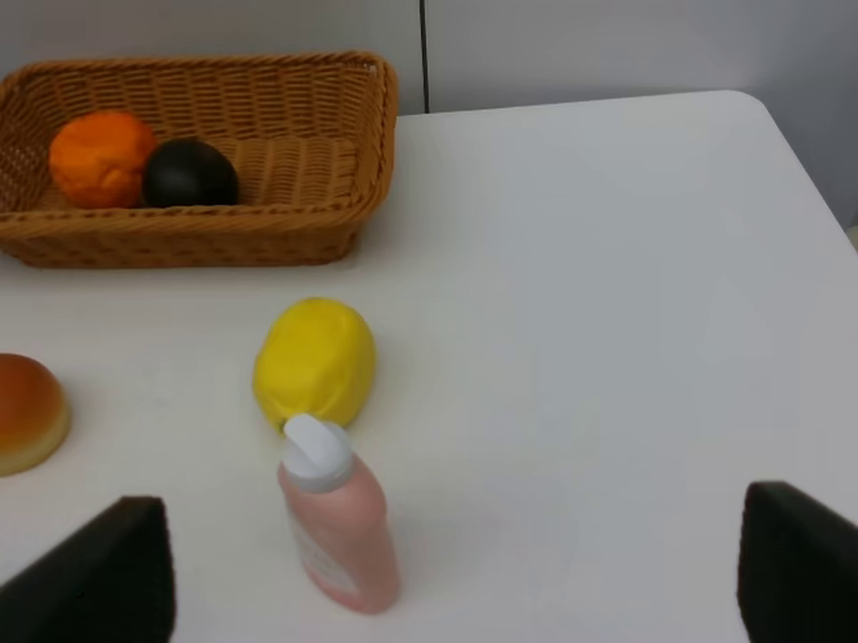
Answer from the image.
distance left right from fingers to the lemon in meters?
0.056 m to the left
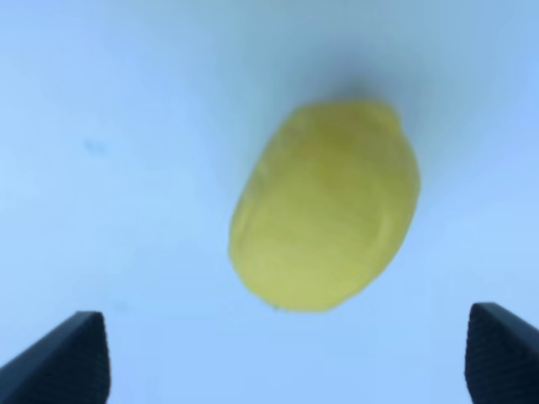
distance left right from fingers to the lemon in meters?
0.018 m to the right
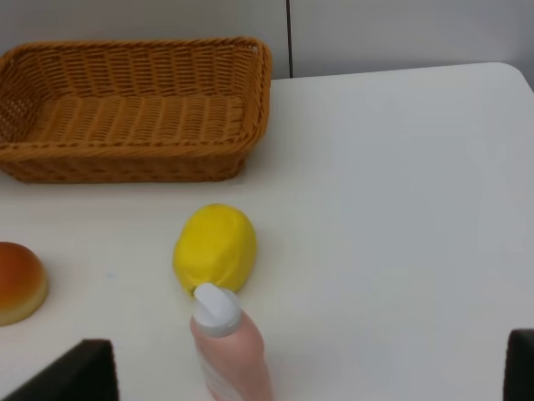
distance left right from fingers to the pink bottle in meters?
0.036 m to the left
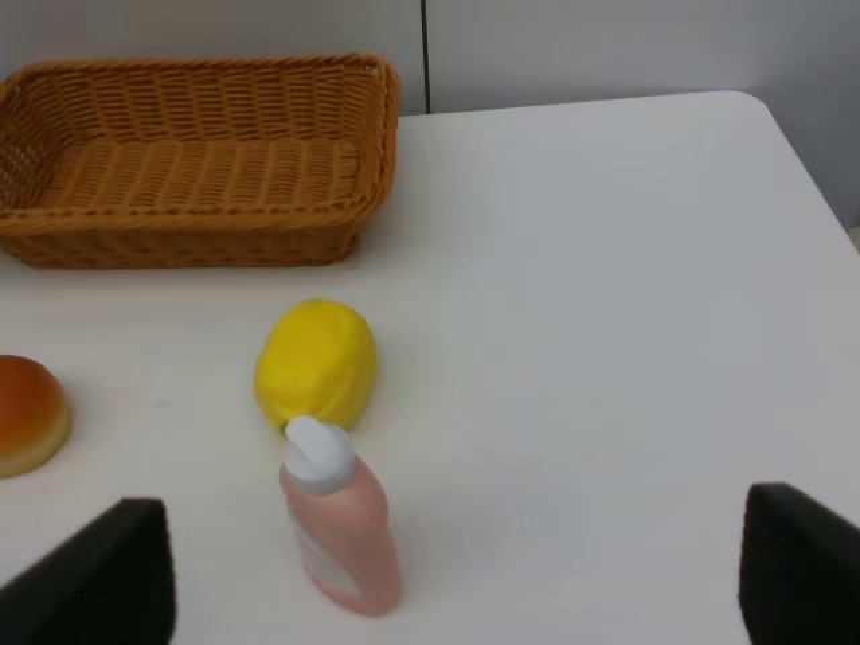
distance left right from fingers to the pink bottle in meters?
0.036 m to the left
